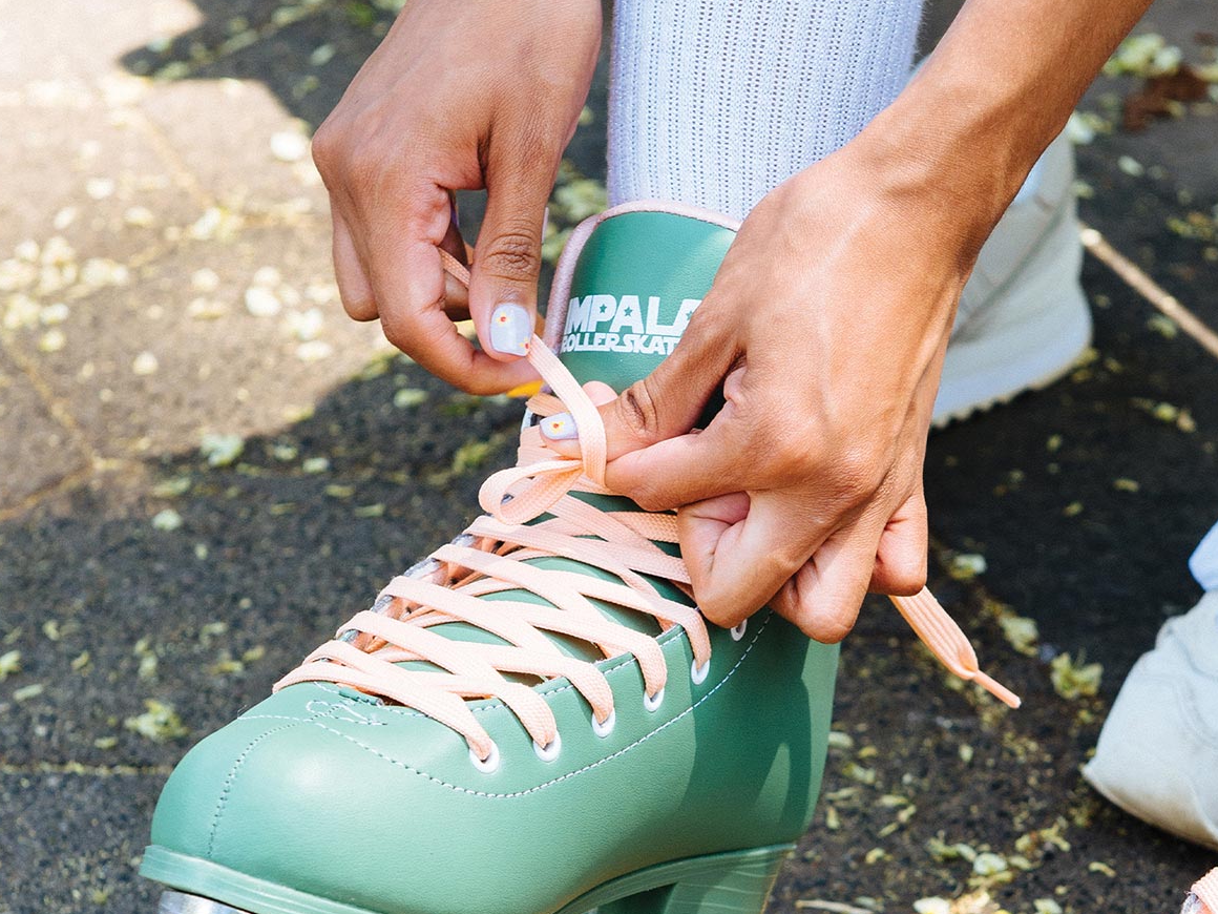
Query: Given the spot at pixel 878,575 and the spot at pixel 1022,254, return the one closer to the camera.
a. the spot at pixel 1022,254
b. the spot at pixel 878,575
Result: b.
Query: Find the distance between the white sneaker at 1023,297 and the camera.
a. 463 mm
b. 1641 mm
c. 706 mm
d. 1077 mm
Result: d.
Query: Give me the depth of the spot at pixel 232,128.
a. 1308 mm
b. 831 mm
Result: a.
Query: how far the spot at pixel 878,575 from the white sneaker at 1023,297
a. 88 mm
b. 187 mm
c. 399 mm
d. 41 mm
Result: c.
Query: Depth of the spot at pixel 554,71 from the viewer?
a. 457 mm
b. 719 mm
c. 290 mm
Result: b.
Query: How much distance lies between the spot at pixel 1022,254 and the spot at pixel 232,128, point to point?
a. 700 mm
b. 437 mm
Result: b.
